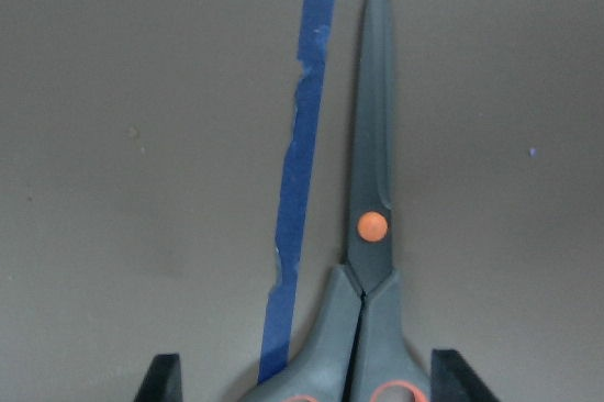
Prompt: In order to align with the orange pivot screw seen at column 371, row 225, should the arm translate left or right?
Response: Right.

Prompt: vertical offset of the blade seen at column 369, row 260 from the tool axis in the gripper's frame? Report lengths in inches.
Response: Up 1.2 inches.

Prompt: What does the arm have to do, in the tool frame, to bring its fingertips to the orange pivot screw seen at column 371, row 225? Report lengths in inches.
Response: Right 0.9 inches, up 1.7 inches, forward 0.7 inches.

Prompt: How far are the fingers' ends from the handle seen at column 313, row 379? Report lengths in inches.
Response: 1.1 inches.

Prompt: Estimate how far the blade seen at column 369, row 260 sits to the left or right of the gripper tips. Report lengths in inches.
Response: Right 0.9 inches.

